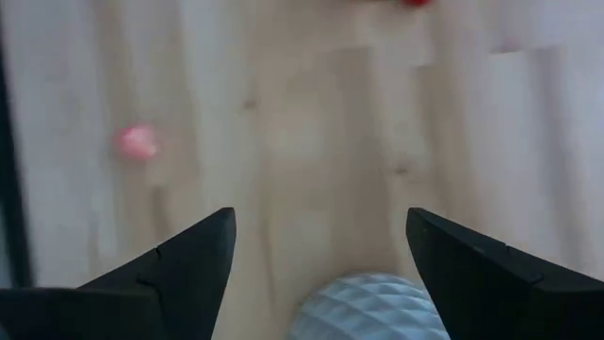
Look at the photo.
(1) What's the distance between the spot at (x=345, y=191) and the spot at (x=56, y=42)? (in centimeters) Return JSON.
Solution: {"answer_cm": 24.2}
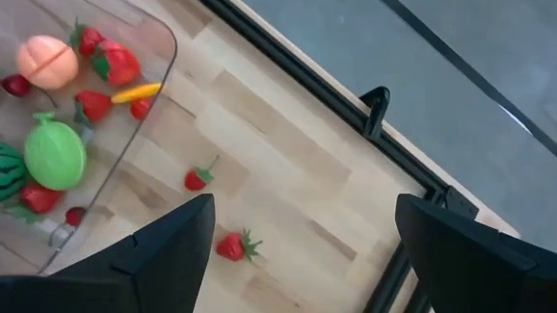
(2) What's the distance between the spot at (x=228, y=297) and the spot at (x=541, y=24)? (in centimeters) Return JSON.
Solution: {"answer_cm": 245.8}
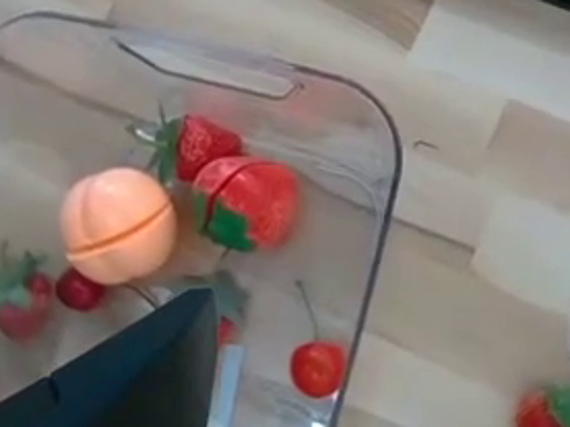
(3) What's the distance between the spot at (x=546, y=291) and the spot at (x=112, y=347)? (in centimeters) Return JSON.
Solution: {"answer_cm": 26.1}
